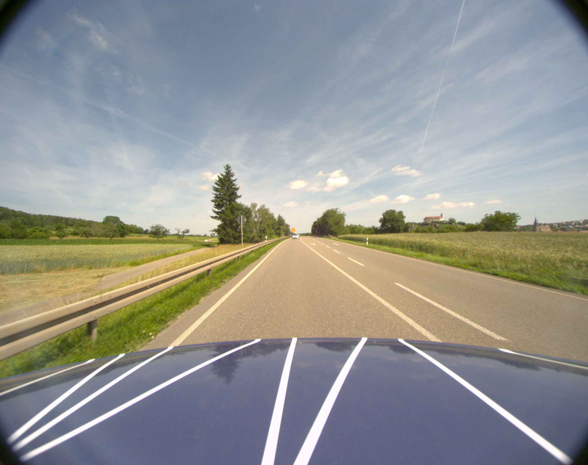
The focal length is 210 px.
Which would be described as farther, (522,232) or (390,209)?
(390,209)

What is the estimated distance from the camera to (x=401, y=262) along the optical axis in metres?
11.4

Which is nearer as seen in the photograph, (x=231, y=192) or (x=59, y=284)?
(x=59, y=284)

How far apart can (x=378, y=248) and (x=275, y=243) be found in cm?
1572

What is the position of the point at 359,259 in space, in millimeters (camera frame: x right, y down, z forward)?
(3934, 1495, 12618)

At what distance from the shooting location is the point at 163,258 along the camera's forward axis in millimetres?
28608

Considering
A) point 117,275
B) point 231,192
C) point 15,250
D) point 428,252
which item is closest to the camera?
point 428,252

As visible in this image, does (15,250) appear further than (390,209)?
No

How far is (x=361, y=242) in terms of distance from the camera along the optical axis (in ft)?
99.3

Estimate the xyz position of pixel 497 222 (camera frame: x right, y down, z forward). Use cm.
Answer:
(6138, -360, 6277)

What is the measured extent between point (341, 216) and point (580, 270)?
67986 millimetres

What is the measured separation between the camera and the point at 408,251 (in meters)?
17.2

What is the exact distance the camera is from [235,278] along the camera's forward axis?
25.3 feet

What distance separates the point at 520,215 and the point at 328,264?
80.7 meters

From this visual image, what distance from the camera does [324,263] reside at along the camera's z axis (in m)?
11.2

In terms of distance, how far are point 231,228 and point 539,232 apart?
173 feet

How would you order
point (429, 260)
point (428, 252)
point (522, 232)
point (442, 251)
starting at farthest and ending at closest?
point (522, 232) → point (428, 252) → point (442, 251) → point (429, 260)

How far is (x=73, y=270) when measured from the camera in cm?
2009

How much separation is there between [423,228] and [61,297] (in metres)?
81.2

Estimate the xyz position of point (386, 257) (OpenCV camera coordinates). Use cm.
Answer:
(609, 149, 1383)

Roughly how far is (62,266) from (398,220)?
7247 cm

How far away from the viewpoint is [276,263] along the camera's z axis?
11.3 meters

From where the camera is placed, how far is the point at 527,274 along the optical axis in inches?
265
